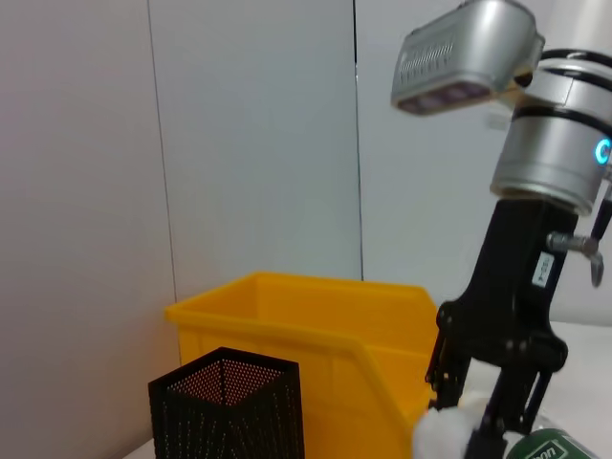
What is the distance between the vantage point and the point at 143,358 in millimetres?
517

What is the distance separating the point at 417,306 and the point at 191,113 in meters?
0.28

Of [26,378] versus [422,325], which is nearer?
[26,378]

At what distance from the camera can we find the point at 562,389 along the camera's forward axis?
0.58 metres

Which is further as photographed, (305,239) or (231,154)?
(305,239)

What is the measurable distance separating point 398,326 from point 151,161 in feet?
0.87

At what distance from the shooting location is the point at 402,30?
0.82m

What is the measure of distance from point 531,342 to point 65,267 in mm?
329

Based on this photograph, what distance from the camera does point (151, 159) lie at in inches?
20.25

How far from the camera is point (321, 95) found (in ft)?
2.56

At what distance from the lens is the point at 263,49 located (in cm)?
65.7

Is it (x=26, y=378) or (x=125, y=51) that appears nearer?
(x=26, y=378)

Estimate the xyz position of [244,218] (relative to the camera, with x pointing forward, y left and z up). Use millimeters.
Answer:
(639, 61, 15)

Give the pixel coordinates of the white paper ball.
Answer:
(442,435)

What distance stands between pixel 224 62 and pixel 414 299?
30.5 cm

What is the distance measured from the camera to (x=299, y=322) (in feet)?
1.91

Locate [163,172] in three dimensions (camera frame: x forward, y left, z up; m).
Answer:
(0.529, 0.123, 0.054)

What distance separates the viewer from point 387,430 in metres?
0.41
